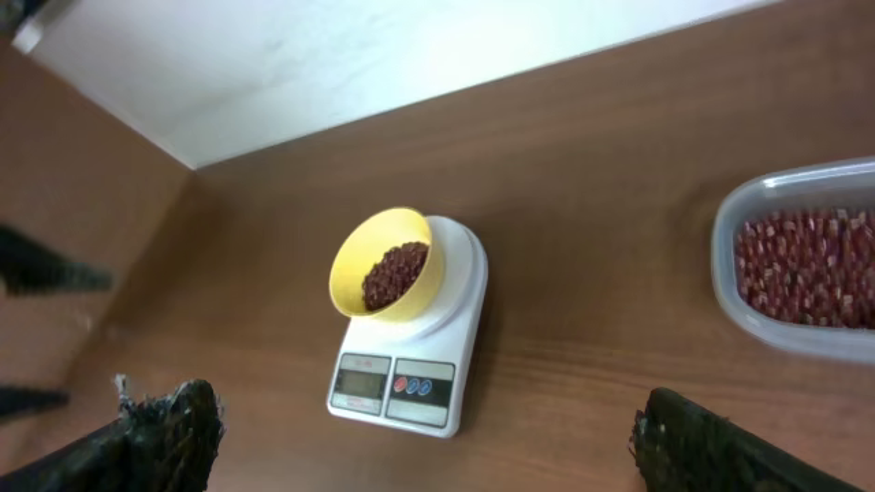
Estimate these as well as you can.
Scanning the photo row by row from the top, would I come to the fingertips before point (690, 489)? Yes.
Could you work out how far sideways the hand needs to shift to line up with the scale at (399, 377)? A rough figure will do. Left: 3 cm.
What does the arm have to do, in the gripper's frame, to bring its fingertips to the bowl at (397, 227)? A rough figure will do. Left: 4 cm / down: 11 cm / forward: 36 cm.
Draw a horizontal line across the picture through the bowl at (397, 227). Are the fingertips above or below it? Below.
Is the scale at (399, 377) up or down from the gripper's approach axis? Down.
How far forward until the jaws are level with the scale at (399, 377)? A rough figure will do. 26 cm.
